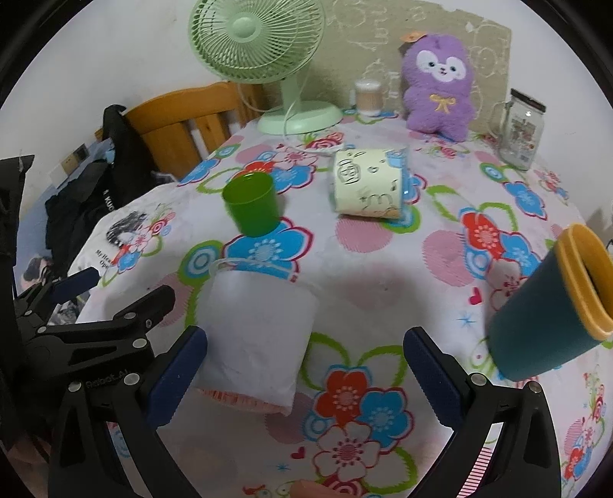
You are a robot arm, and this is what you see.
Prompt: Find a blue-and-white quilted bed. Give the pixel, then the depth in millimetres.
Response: I don't see the blue-and-white quilted bed anywhere in the frame.

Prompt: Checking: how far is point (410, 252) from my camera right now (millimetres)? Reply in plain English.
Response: Looks like 196 mm.

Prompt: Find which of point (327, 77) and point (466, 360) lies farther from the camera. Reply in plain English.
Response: Point (327, 77), I'd say.

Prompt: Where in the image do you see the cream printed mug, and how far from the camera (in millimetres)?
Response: (369, 184), 180 mm

